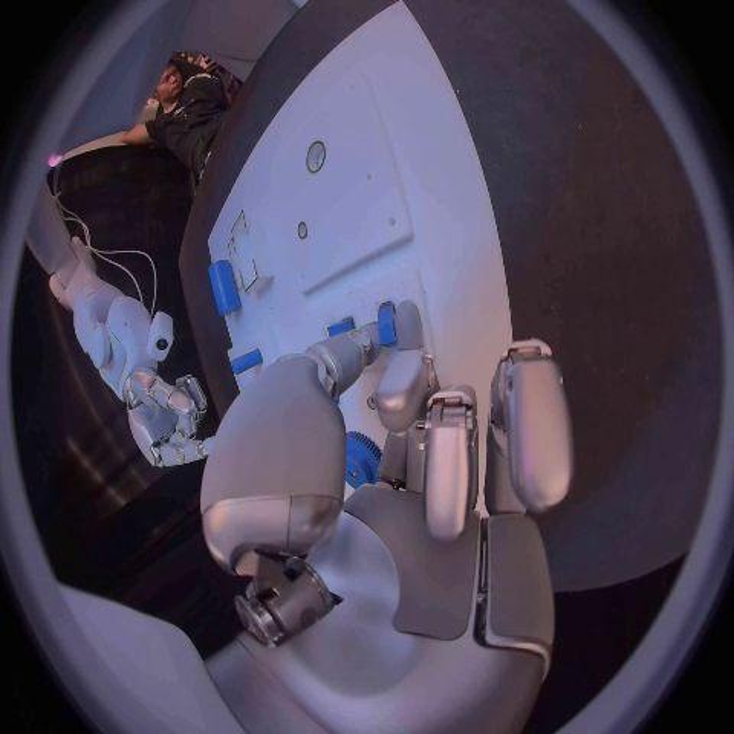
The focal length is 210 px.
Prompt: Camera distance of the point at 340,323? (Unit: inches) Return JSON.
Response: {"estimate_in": 5.9}

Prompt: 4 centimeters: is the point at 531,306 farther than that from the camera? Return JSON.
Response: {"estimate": true}

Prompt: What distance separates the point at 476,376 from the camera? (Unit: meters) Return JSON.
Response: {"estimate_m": 0.125}

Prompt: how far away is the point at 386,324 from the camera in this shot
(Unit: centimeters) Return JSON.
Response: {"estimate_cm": 12.8}

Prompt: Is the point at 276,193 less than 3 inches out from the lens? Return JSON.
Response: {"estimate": false}

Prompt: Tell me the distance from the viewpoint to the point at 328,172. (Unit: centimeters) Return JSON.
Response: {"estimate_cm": 13.1}

